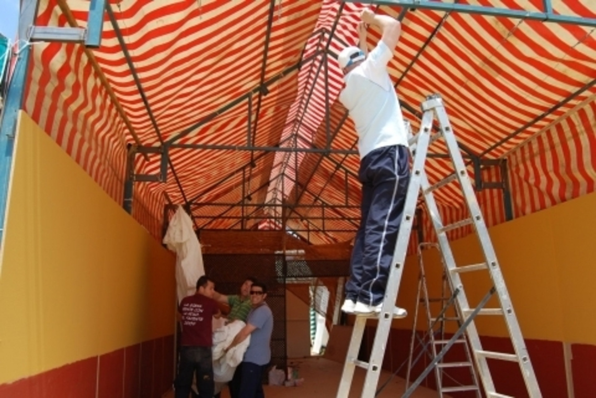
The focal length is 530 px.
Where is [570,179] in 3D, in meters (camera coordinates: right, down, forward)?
(2.56, -0.18, 4.96)

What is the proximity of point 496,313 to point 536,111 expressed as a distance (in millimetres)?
2991

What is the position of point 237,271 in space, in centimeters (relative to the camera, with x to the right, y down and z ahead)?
(-95, 113, 822)

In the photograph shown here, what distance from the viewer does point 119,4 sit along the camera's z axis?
3.31 meters

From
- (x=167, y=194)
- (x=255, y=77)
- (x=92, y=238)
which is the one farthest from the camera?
(x=167, y=194)

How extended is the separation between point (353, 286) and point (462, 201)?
192 inches

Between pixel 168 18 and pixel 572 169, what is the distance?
3775 millimetres

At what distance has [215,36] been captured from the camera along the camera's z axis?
13.8 ft

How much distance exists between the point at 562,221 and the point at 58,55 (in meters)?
4.21

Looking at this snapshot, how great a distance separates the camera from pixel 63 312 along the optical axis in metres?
2.96

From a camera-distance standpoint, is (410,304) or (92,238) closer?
(92,238)

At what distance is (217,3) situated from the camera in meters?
3.82

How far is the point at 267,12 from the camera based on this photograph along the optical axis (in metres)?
4.32

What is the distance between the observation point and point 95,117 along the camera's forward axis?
13.7 ft

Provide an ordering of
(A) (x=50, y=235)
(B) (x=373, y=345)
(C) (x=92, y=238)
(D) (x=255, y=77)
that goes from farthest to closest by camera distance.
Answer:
(D) (x=255, y=77)
(C) (x=92, y=238)
(A) (x=50, y=235)
(B) (x=373, y=345)

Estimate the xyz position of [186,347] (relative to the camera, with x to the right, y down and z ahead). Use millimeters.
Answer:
(-1042, 1394, 4949)

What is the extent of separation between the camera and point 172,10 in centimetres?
358

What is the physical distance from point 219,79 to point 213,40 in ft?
2.51

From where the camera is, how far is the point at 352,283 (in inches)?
96.7

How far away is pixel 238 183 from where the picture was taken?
9586 millimetres

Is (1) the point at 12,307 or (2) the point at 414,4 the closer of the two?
(1) the point at 12,307

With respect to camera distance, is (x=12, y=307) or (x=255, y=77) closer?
(x=12, y=307)

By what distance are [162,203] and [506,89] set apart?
5369mm
